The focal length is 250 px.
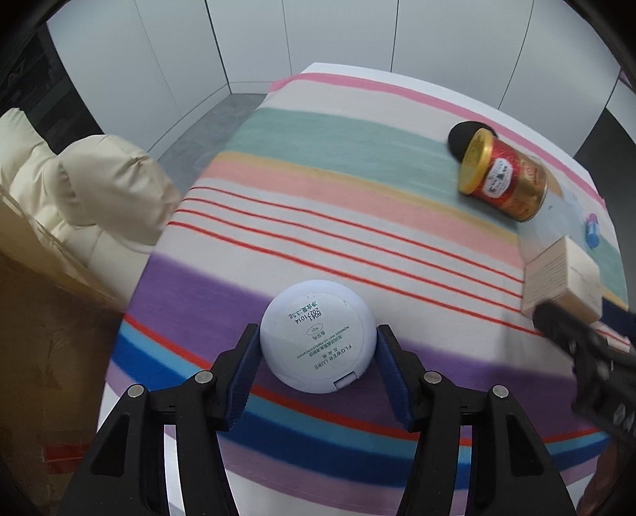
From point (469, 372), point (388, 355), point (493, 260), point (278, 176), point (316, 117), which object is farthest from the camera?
point (316, 117)

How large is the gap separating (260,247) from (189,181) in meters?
0.868

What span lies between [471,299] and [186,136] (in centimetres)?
129.2

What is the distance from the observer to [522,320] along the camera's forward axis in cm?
12.3

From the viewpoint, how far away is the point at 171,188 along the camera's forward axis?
18.3 cm

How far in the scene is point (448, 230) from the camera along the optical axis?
0.501 ft

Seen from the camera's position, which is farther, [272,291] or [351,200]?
[351,200]

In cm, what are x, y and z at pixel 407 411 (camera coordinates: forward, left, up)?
(6.5, -2.9, -4.6)

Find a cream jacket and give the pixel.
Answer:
[92,195]

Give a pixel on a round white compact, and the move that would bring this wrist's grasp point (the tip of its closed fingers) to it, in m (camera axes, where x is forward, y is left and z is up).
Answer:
(318,334), offset (-0.022, -0.001, 0.004)

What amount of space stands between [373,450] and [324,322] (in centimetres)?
8.0

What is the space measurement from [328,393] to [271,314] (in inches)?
2.10

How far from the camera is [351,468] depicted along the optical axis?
0.326ft

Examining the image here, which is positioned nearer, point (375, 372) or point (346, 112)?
point (375, 372)

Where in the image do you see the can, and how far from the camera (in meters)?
(503,179), 0.122 meters

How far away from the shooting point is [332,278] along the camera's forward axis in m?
0.143

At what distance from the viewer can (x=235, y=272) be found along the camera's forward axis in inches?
5.79

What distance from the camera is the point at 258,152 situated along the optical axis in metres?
0.190

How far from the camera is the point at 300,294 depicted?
11.6cm

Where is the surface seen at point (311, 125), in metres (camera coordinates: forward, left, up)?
(0.204, 0.005, 0.136)
